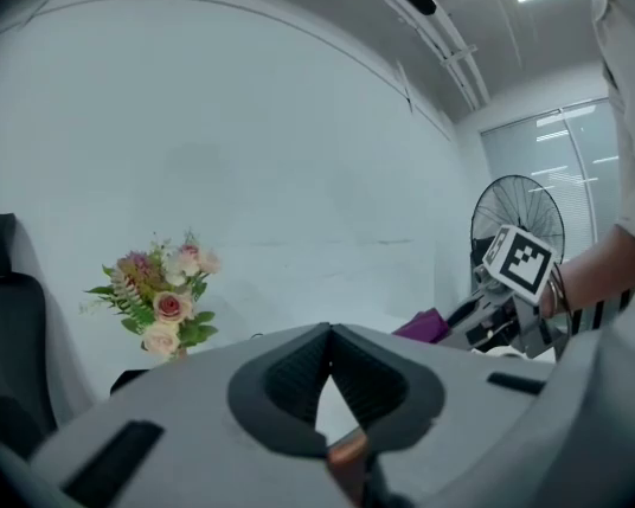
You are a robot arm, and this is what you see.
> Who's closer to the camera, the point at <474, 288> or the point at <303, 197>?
the point at <303, 197>
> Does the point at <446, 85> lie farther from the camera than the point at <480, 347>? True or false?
true
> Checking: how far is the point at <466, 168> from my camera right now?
161 centimetres
